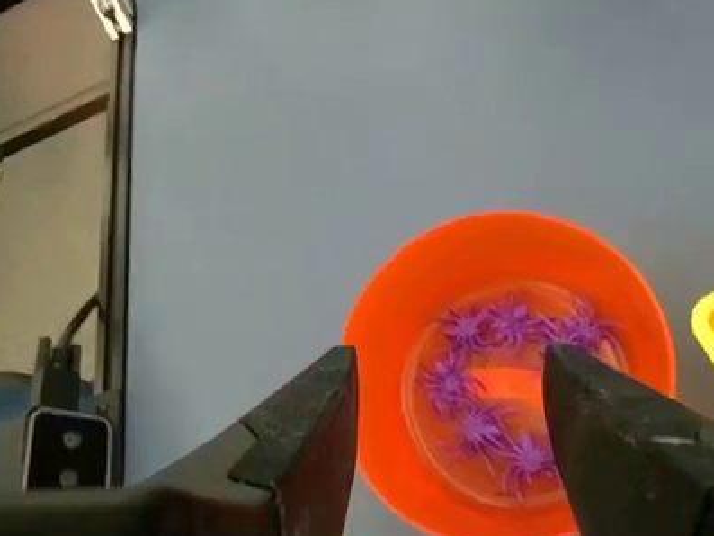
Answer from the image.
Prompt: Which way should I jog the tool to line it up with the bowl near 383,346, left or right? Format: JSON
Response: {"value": "left"}

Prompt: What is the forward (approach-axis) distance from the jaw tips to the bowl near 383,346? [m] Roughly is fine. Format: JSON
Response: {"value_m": 0.12}

